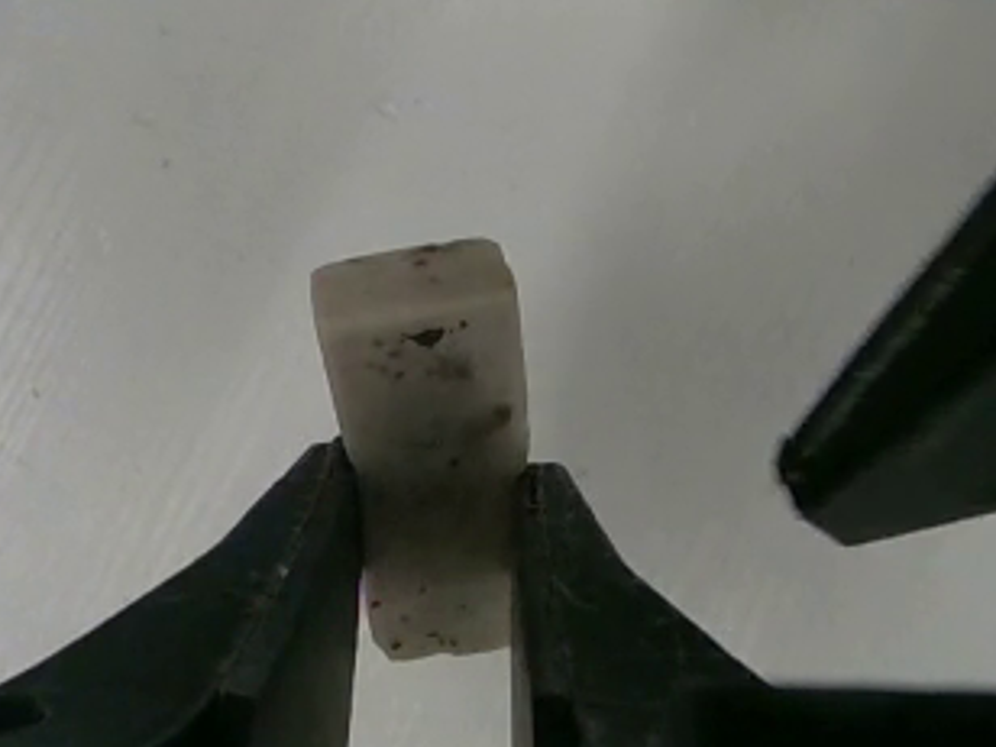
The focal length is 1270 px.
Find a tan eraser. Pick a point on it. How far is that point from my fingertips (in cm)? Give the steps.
Where the fingertips would meet: at (431, 484), depth ≈ 14.9 cm
Tan eraser: at (415, 321), depth ≈ 12.3 cm
Forward = object depth - fingertip depth = 12.3 - 14.9 = -2.6 cm
Right of the fingertips ≈ -0.1 cm
Down from the fingertips ≈ -1.9 cm
Straight-line distance = √(forward² + right² + down²) = √((-2.6)² + (-0.1)² + (-1.9)²) = 3.2 cm
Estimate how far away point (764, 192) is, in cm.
27.6
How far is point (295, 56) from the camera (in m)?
0.260
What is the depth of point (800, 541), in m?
0.278
